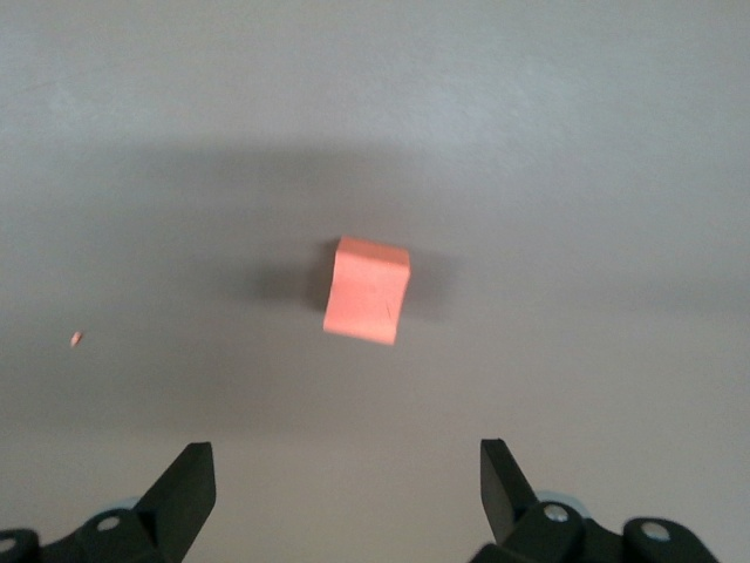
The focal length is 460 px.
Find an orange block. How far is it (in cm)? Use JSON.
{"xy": [367, 290], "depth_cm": 35.6}
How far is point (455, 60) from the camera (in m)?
0.357
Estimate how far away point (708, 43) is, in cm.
34.7
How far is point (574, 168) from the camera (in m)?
0.378
